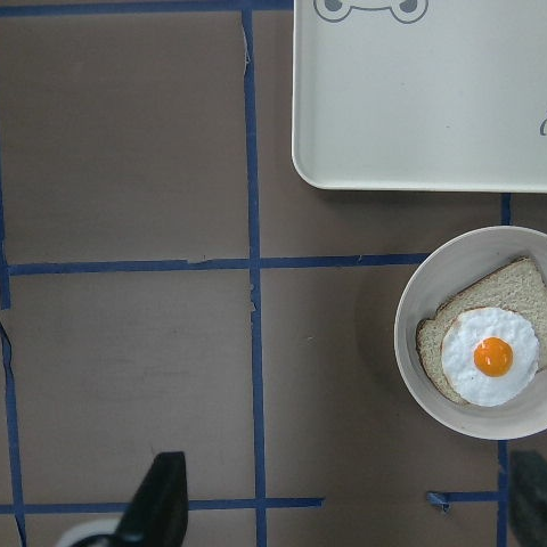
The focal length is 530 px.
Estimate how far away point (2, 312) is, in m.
0.503
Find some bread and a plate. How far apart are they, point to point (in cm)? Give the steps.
Bread: pixel (515, 287), depth ≈ 48.7 cm
Plate: pixel (470, 256), depth ≈ 48.9 cm
Difference in the image plane ≈ 5.0 cm
Depth difference = 48.9 - 48.7 = 0.2 cm
Distance = √(difference in the image plane² + depth difference²) = √(5.0² + 0.2²) = 5.0 cm
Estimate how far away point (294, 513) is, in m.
0.521
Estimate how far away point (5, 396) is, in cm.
50.9
